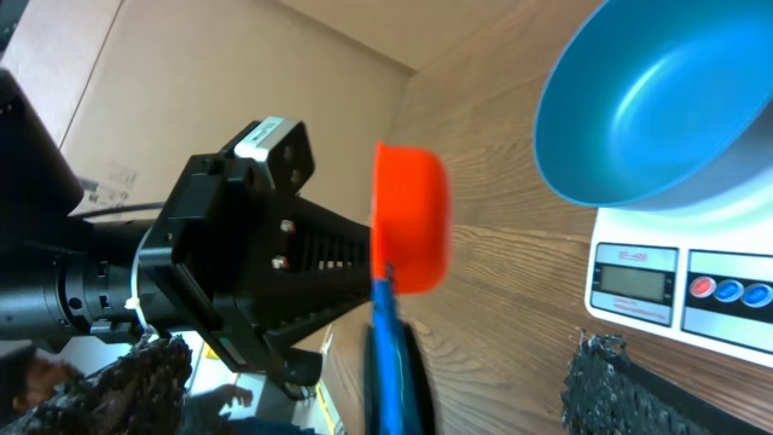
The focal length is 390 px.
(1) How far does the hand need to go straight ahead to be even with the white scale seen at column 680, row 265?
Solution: 16.0 cm or so.
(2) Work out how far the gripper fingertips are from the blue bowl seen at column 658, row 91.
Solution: 32.1 cm in a straight line.
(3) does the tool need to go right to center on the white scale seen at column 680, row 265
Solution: yes
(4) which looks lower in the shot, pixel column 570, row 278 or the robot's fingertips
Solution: In the shot, the robot's fingertips appear lower than pixel column 570, row 278.
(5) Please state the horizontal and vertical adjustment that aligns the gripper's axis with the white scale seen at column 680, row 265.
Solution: The gripper should go 20.4 cm right and 7.1 cm down.
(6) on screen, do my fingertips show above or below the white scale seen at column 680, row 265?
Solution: In the photo, the fingertips are below the white scale seen at column 680, row 265.
